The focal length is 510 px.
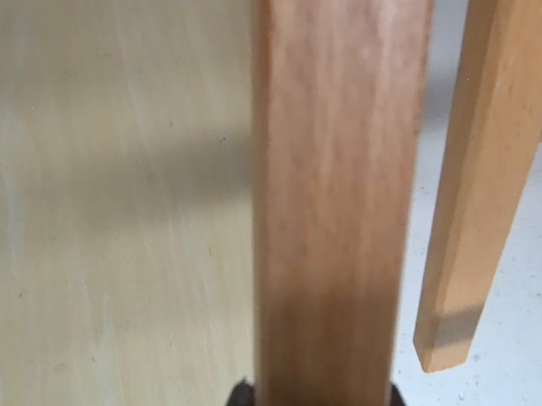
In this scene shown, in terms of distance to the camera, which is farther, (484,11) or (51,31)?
(51,31)

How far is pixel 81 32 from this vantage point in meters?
0.30

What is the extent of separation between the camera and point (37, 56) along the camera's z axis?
0.987ft

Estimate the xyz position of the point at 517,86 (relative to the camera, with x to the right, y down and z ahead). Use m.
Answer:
(0.053, -0.024, 0.105)

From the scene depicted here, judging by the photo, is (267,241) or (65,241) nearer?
(267,241)

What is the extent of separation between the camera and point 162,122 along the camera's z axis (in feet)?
1.00

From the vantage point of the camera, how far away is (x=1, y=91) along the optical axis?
0.30 metres

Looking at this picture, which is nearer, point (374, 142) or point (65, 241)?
point (374, 142)

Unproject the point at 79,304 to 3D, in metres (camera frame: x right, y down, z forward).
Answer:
(-0.098, 0.047, 0.289)

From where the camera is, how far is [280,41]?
0.05 m

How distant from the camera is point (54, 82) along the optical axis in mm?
301

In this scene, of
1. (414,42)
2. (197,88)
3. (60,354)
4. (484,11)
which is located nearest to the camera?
(414,42)

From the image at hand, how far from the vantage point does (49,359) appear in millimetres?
285

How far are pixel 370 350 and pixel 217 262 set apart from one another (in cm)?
23.1

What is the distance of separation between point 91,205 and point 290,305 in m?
0.25

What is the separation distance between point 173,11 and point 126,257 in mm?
138

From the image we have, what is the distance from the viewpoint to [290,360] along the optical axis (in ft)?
0.23

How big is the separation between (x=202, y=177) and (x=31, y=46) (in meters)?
0.12

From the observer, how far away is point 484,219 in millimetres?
140

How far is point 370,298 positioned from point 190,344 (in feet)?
0.79

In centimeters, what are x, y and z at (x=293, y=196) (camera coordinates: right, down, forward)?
(0.3, -0.1, 6.0)

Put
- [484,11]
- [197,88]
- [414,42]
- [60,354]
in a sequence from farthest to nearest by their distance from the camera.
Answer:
1. [197,88]
2. [60,354]
3. [484,11]
4. [414,42]

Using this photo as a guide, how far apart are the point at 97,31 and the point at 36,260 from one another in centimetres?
12.4
